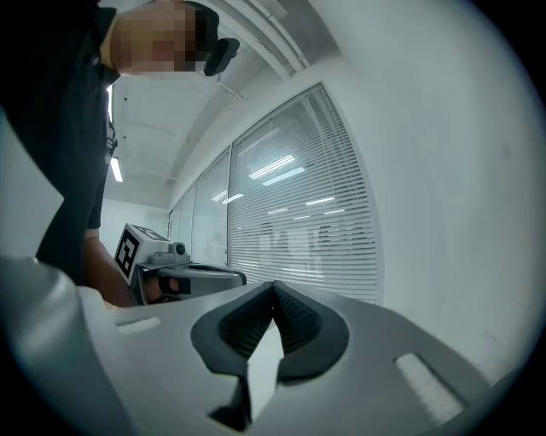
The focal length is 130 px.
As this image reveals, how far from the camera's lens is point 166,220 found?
401.4 cm

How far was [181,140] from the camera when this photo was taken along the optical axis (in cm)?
242.6

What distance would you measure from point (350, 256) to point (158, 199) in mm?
5750

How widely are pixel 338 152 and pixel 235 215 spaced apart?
3.109 feet

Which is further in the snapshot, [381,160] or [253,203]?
[253,203]

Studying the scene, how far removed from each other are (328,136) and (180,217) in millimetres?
3277

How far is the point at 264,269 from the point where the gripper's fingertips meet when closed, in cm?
80.7

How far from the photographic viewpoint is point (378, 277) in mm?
424

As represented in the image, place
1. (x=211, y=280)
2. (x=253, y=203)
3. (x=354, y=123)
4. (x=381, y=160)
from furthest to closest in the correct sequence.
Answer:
(x=253, y=203)
(x=354, y=123)
(x=381, y=160)
(x=211, y=280)

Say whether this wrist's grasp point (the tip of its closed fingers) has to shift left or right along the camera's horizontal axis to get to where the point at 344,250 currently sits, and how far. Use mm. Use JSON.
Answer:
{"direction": "right", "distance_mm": 346}

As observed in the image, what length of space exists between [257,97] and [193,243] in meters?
2.28

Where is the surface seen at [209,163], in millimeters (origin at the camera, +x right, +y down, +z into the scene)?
(-992, -835, 1820)

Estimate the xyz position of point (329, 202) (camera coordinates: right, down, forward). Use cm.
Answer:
(29.8, -7.3, 63.9)

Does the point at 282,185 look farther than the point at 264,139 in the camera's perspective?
No

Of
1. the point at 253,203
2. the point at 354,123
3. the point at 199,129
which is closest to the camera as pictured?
the point at 354,123

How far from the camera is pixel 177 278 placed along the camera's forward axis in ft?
0.37

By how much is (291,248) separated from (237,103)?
2282mm

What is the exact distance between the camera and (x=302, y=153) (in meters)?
0.79

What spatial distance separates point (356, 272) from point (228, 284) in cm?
59.4

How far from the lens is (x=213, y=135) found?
6.418 ft

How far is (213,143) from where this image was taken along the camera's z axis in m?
1.88

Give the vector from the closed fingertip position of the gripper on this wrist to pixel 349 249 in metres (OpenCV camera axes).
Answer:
(0.365, 0.102, 0.435)

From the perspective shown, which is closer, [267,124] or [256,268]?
[256,268]

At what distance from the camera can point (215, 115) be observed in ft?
6.75

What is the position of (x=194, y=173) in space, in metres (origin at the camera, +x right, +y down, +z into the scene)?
(-1.605, -0.878, 2.323)

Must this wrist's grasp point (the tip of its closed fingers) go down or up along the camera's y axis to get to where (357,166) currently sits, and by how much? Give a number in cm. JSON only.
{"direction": "up", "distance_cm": 30.7}

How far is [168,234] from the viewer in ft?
12.69
